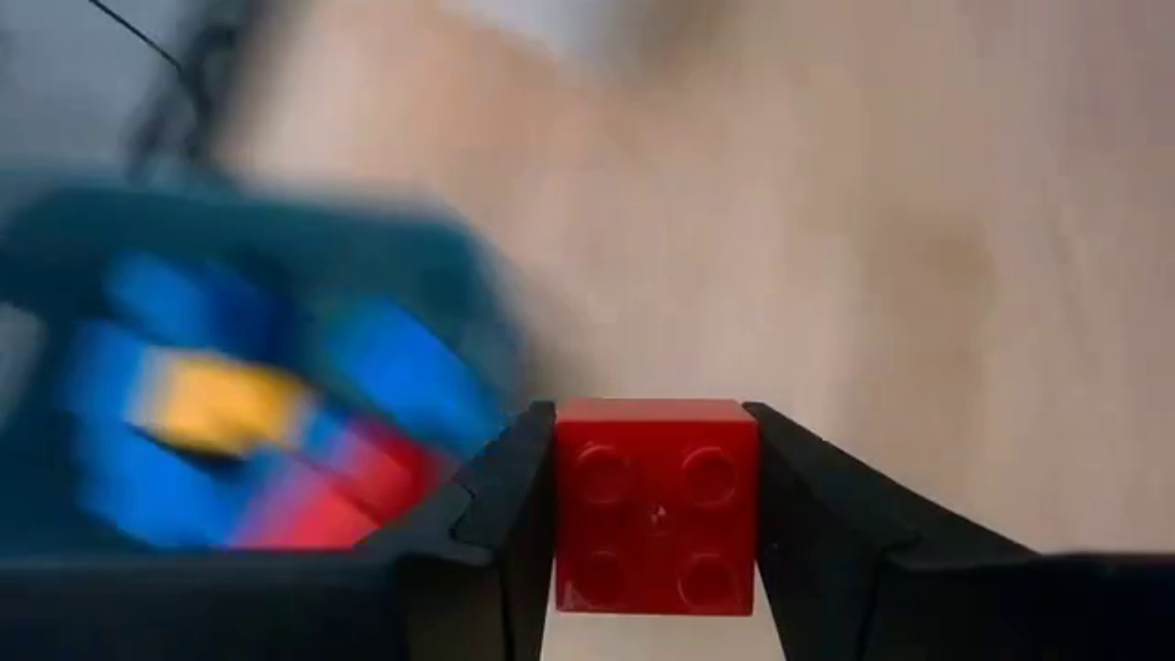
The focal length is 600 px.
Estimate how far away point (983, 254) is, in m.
0.231
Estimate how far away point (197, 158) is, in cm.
29.2
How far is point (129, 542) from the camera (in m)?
0.229
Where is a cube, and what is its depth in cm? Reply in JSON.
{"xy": [654, 456], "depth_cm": 8.8}
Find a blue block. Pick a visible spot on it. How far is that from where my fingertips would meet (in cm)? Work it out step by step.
Where the fingertips would meet: pixel (647, 439), depth ≈ 11.0 cm
Blue block: pixel (401, 366), depth ≈ 22.6 cm
Forward = object depth − fingertip depth = 22.6 − 11.0 = 11.6 cm
Right of the fingertips ≈ -8.3 cm
Down from the fingertips ≈ -0.7 cm
Straight-line distance = √(forward² + right² + down²) = √(11.6² + (-8.3)² + (-0.7)²) = 14.3 cm
